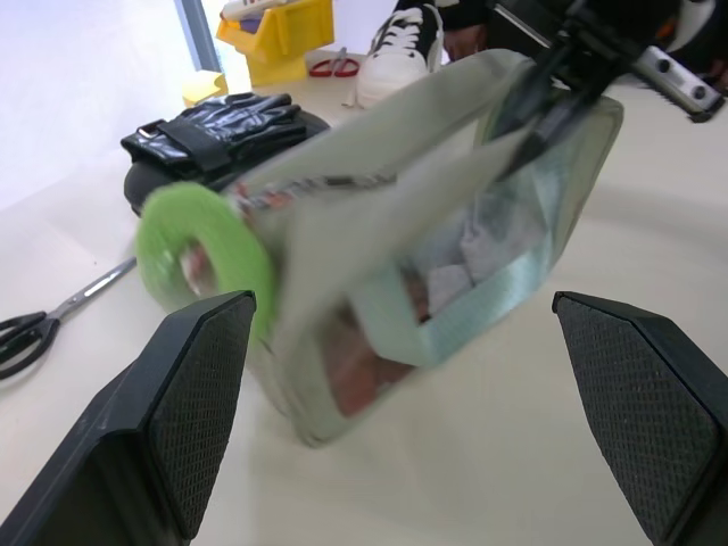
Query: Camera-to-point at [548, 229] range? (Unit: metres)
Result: 0.277m
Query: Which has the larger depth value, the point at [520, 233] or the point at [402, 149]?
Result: The point at [520, 233]
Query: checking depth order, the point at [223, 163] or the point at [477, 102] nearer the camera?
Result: The point at [477, 102]
